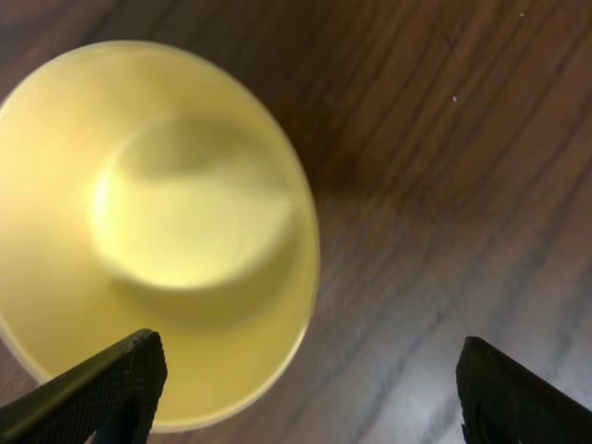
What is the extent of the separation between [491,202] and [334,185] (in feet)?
0.184

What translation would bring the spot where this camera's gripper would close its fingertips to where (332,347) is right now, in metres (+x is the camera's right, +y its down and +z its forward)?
(0.012, 0.016, 0.065)

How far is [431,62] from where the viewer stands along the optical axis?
137 millimetres

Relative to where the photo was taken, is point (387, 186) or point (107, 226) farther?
point (107, 226)

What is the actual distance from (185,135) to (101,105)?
0.104 feet

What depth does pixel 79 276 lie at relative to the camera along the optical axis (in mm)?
165

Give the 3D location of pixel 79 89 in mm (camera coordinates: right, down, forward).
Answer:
(-69, -42, 128)

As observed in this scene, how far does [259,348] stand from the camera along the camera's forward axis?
0.143 meters

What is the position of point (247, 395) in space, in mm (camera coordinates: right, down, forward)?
(-15, 53, 123)

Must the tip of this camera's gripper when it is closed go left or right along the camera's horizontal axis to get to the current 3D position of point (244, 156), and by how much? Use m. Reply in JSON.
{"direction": "left", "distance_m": 0.022}

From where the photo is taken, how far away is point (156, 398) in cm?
9.6

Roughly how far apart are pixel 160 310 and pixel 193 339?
0.021 m

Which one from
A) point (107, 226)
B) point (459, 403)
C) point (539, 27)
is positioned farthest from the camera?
point (107, 226)

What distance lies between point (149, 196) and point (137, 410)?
100 mm

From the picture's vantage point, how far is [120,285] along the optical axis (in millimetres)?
174

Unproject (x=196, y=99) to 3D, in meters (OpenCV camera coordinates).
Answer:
(-0.036, -0.044, 0.144)

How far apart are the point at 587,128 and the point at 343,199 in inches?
3.35

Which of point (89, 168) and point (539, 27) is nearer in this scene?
point (539, 27)

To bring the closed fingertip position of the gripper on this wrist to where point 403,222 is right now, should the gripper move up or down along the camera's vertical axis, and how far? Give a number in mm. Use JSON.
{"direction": "up", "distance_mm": 34}

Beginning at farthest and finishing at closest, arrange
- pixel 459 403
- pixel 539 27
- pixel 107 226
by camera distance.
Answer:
pixel 107 226, pixel 459 403, pixel 539 27

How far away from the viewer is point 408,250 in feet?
0.486

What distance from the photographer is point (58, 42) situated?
0.551 feet

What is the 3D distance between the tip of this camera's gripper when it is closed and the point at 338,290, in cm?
6.4

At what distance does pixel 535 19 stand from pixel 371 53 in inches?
2.13

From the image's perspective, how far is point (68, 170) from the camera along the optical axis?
154mm

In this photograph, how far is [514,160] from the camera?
13.6cm
